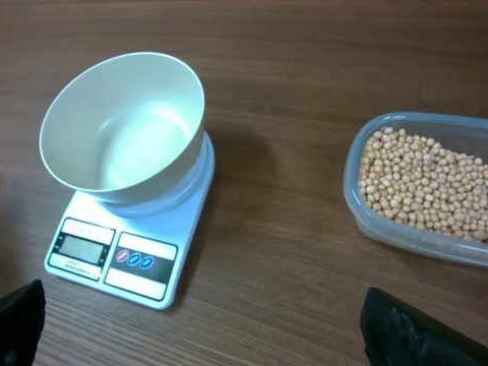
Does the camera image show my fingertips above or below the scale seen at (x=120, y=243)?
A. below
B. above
A.
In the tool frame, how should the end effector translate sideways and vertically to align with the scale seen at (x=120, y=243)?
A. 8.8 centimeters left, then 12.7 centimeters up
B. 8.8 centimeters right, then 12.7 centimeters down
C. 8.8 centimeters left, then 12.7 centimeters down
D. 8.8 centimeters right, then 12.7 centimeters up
C.
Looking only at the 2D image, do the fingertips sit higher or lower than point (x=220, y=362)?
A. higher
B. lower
A.
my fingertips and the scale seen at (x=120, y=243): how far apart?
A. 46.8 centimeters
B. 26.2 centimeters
B.
